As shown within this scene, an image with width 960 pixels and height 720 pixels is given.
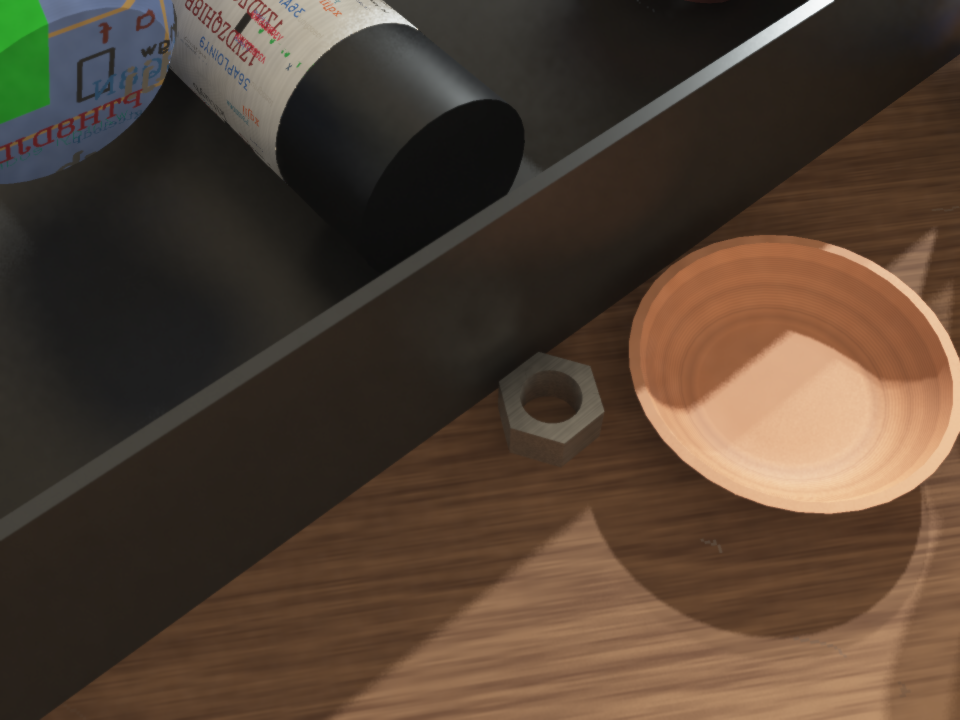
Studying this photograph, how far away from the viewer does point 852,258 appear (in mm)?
316

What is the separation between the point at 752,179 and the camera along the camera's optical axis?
1.109 ft

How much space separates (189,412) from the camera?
221 mm

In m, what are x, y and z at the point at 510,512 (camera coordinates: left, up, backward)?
(-0.008, -0.041, -0.291)

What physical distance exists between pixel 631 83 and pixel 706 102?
0.10 meters

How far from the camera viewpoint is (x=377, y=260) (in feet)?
1.02

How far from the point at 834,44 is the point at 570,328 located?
110mm

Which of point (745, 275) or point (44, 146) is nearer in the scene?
point (44, 146)

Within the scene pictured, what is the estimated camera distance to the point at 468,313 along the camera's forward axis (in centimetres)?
27.1

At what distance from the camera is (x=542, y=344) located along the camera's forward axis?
0.31m

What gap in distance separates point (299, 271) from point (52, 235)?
0.08 metres

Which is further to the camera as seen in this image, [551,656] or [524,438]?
[524,438]

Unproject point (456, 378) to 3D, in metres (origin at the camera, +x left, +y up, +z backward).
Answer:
(0.006, -0.005, -0.290)

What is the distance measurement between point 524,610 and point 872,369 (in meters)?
0.12

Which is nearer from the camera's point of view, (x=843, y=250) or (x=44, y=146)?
(x=44, y=146)

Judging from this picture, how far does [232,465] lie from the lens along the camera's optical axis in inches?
9.56

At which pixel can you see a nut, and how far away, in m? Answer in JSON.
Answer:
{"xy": [559, 385], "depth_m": 0.305}

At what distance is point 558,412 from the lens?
30.8 centimetres
